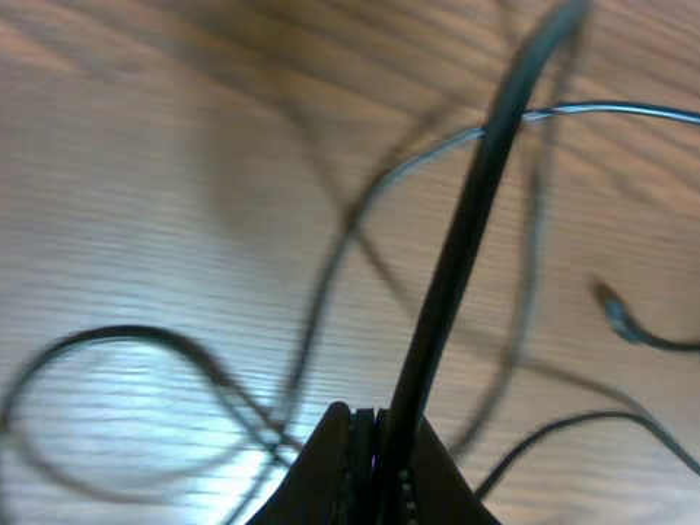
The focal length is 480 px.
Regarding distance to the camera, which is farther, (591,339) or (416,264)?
(591,339)

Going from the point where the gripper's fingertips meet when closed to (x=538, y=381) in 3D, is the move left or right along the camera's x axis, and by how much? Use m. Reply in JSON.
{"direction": "right", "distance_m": 0.096}

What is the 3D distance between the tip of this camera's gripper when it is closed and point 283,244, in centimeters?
11.9

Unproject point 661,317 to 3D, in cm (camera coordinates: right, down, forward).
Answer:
(17.9, 3.1, 26.0)

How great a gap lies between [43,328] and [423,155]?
0.169 meters

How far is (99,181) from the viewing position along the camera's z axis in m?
0.182

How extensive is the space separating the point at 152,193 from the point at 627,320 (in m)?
0.248

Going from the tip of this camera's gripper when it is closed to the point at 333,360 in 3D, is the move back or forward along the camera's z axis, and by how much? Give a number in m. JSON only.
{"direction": "forward", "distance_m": 0.121}

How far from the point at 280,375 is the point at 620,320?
0.186m

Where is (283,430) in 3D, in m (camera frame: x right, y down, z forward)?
(-0.030, 0.076, 0.216)

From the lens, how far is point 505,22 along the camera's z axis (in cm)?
20.9

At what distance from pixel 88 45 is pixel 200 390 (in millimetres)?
139

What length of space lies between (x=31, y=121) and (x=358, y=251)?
5.15 inches

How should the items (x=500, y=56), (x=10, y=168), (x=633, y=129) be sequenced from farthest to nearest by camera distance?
(x=633, y=129) → (x=500, y=56) → (x=10, y=168)

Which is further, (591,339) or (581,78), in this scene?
(591,339)

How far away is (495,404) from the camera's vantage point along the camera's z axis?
0.242m

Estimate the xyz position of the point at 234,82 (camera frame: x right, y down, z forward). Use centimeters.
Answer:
(-4.5, -7.0, 18.7)

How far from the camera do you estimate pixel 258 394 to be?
0.211 meters

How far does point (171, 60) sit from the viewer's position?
0.181m

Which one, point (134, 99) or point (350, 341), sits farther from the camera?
point (350, 341)

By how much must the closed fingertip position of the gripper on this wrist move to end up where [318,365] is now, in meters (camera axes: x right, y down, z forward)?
(-0.018, 0.013, 0.120)

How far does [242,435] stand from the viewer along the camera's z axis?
0.212 m

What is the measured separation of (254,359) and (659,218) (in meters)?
0.224

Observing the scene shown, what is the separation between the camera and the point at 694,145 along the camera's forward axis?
0.807 ft

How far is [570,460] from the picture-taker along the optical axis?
0.261 meters

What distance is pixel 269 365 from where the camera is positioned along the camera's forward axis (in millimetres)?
209

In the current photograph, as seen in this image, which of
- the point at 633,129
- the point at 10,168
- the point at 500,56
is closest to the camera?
the point at 10,168
